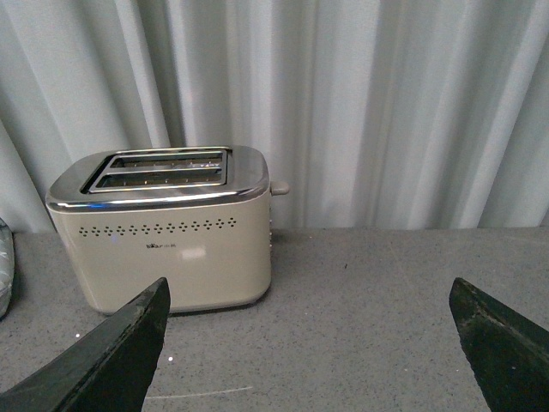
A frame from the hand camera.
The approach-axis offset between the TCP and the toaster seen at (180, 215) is 0.24m.
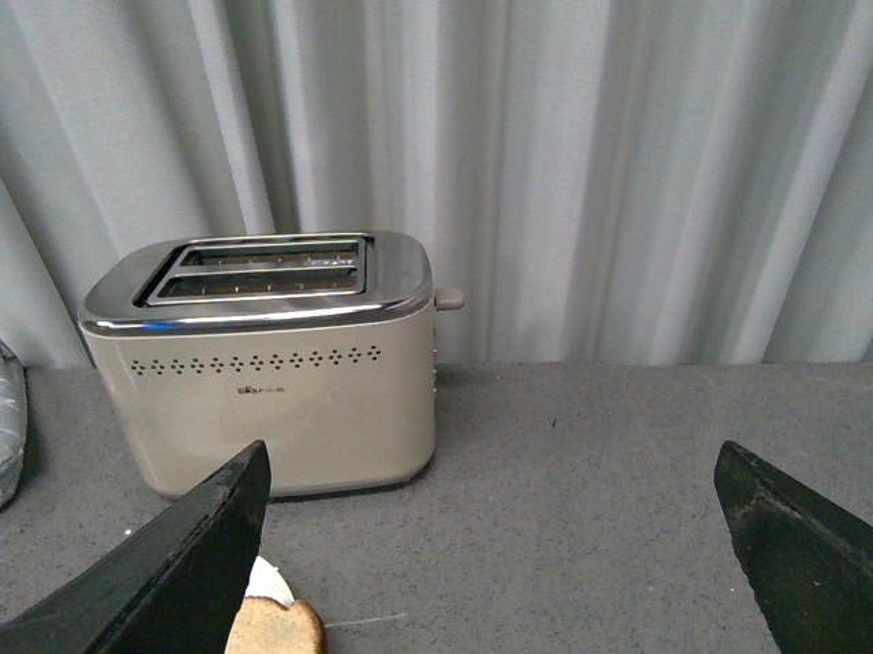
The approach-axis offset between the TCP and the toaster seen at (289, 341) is 0.24m.
